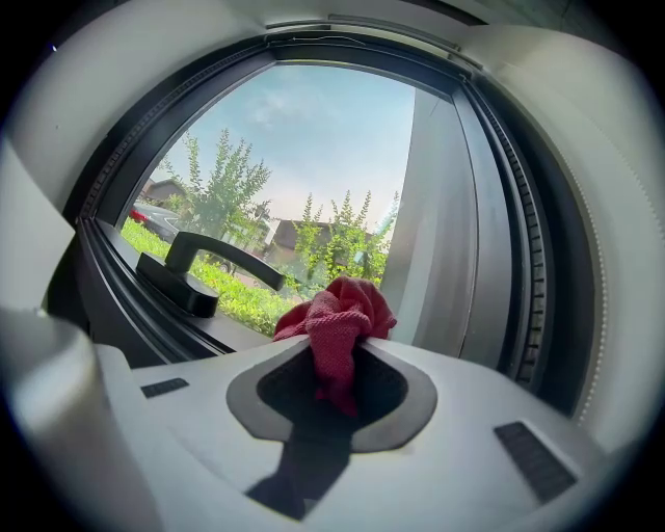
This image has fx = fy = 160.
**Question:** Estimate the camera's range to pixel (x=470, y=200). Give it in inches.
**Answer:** 8 inches or so.

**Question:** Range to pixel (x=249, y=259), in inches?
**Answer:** It's roughly 4 inches from the lens.

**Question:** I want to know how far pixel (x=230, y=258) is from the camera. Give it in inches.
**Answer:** Looks like 5 inches.

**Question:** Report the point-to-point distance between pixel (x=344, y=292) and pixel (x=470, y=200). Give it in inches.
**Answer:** Roughly 10 inches in a straight line.

